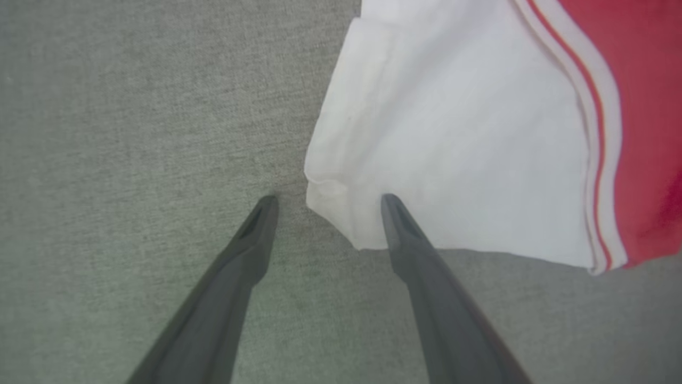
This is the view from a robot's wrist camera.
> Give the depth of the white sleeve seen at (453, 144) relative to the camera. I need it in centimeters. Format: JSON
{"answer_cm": 11.0}
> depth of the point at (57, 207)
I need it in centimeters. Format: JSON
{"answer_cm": 11.2}
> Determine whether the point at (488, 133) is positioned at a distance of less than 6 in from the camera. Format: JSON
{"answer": true}
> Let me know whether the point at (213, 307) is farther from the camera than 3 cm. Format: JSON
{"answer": true}
